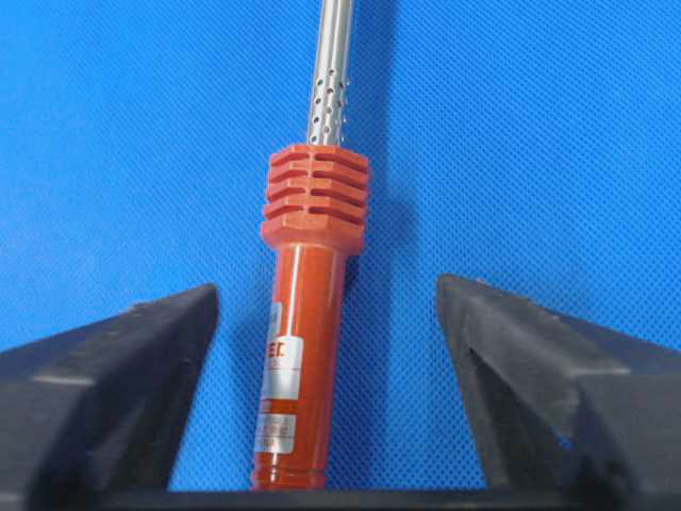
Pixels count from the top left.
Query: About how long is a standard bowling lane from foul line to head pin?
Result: About 18 metres (60 feet)
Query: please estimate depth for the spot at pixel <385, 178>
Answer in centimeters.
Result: ~17.0 cm.
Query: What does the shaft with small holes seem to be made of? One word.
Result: Metal
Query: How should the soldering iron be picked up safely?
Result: By its handle, never the hot end
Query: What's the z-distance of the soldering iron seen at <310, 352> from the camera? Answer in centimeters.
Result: ~15.1 cm.
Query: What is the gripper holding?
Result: The gripper isn't holding anything; its fingers are open on either side of the red handle.
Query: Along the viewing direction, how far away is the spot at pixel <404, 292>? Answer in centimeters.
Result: ~15.9 cm.
